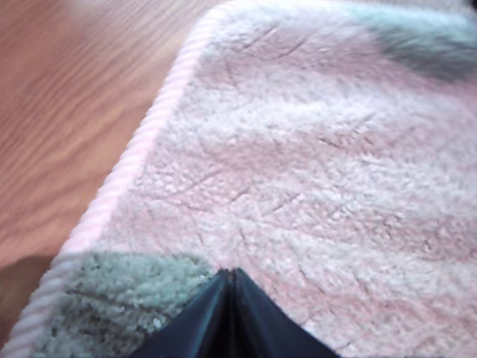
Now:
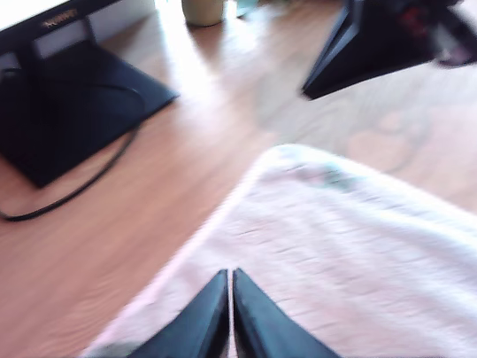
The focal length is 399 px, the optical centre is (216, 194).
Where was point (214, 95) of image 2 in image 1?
out of view
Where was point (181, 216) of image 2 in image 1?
[72, 68]
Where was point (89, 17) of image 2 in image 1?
out of view
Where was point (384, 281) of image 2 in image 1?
[446, 122]
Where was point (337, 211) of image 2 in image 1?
[343, 27]
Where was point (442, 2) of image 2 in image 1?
out of view
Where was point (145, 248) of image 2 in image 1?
[7, 130]
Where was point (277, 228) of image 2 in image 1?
[247, 65]
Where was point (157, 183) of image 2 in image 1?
[23, 22]
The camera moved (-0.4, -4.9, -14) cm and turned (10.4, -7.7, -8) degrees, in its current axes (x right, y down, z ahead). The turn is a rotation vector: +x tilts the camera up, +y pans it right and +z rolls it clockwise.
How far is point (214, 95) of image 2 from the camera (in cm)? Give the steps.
Match in image 1: out of view, so can't triangulate
Estimated depth ≈ 45.1 cm
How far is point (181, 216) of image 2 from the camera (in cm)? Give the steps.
Match in image 1: (72, 68)
Lens distortion: small
Without the rotation = (72, 68) rotated by (-10.4, 7.7, 8) degrees = (147, 133)
Parallax in y = 133 − 216 = -83 px
Pixels from centre = 133 − 194 = -61 px
Depth = (focal length × move down − pixels from centre × move ahead) / parallax = (399 × (-4.9) − (-61) × (-14)) / (-83) = (-1955.1 − 854) / (-83) = -2809.1 / (-83) = 33.8 cm
